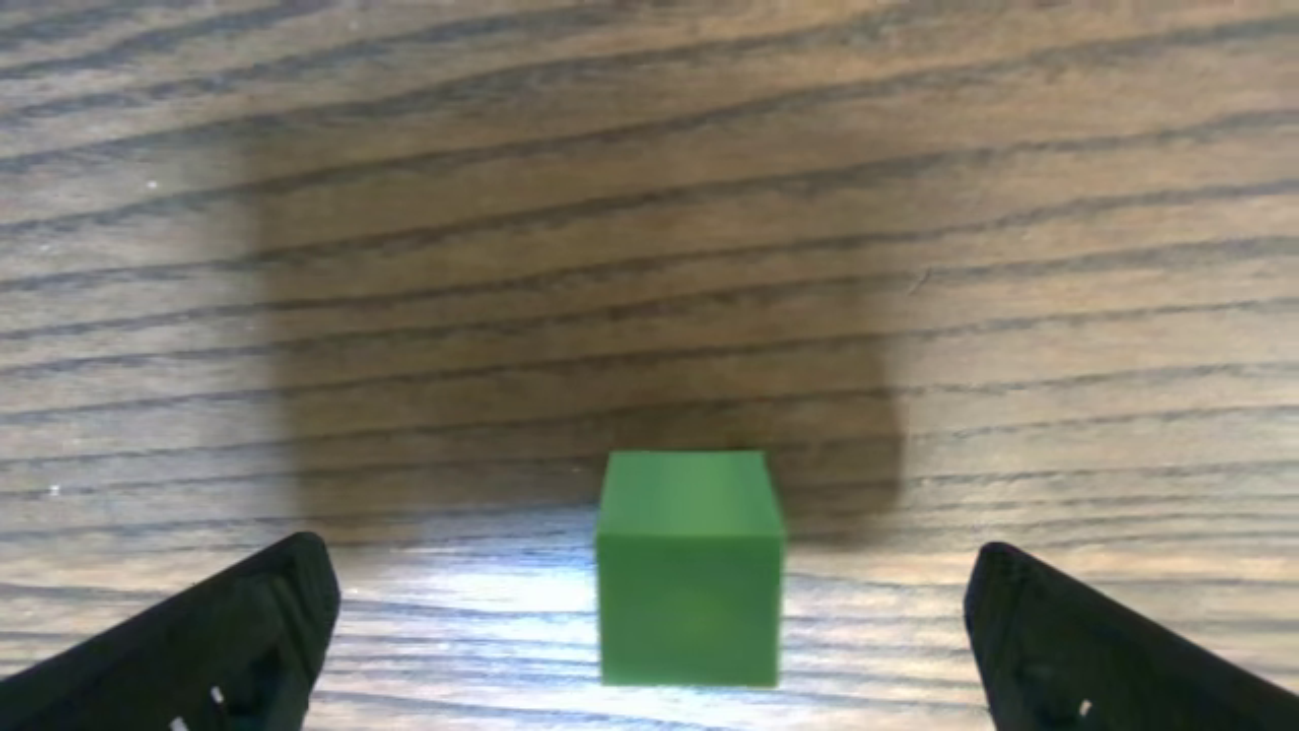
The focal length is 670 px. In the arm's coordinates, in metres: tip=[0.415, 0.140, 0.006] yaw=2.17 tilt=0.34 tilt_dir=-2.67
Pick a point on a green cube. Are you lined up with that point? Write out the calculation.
Green cube: at (691, 565)
Spot straight below the gripper: (653, 569)
Offset right in the picture ~ 0.006 m
Offset up in the picture ~ 0.005 m
Picture right, in the arm's axes = (cos(yaw), sin(yaw)) = (cos(2.17), sin(2.17)) = (-0.564, 0.826)
Picture up, in the arm's axes = (-sin(yaw), cos(yaw)) = (-0.826, -0.564)
Move = offset right * picture right + offset up * picture up = 0.006 * (-0.564, 0.826) + 0.005 * (-0.826, -0.564) = (-0.008, 0.002) m
Goal = tip + move = (0.415, 0.140) + (-0.008, 0.002) = (0.407, 0.142) m
Length of the move = sqrt((-0.008)**2 + 0.002**2) = 0.008 m
Lined up (within 0.02 m)? 0.008 < 0.02, so yes
